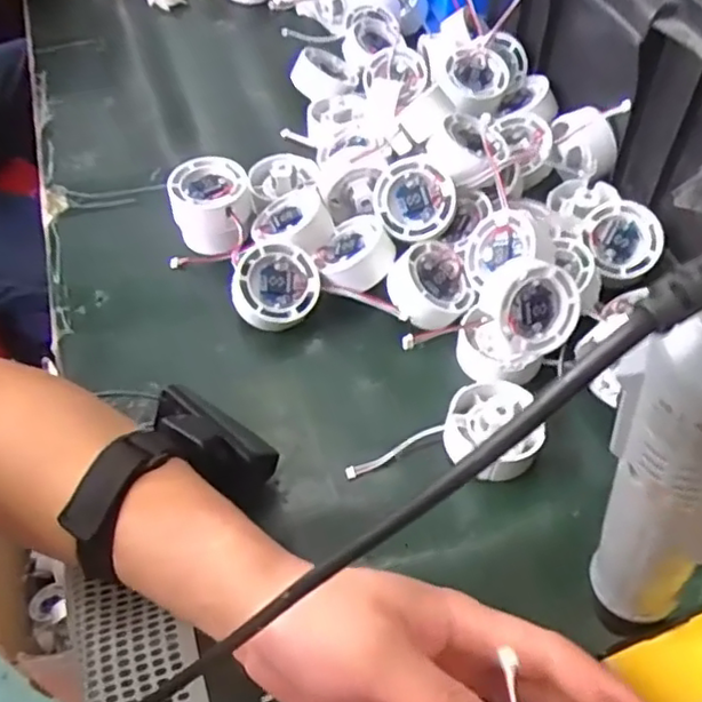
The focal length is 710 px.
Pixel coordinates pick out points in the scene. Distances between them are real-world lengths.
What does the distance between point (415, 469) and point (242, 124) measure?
0.57 metres

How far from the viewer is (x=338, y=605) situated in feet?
0.82

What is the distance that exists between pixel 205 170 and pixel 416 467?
0.834 feet

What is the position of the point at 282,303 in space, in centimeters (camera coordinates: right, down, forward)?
(-4.3, -3.0, 45.1)

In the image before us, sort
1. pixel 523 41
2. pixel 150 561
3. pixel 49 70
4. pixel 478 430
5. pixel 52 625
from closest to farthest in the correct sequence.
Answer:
pixel 150 561 → pixel 478 430 → pixel 523 41 → pixel 49 70 → pixel 52 625

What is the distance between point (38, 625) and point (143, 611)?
0.70 meters

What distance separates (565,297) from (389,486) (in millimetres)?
150

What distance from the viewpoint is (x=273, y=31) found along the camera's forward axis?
2.377 ft

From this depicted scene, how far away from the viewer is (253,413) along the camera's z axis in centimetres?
43.3

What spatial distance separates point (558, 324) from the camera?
0.42 m

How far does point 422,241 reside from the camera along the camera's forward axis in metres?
0.46

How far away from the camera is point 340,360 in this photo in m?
0.46

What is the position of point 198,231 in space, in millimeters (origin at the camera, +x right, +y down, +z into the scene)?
(-106, -83, 492)

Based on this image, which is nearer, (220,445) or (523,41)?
(220,445)

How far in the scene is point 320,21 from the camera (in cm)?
70.4

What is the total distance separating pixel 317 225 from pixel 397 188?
59 mm

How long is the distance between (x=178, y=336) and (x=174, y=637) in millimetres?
194

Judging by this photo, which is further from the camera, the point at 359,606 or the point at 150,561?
the point at 150,561

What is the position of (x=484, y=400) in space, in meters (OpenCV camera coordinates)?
(0.077, 0.029, 0.411)

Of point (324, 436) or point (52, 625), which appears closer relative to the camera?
point (324, 436)

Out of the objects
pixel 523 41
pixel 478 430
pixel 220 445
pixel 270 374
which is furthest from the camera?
pixel 523 41

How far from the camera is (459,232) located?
489mm

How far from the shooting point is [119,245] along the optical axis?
1.695 ft
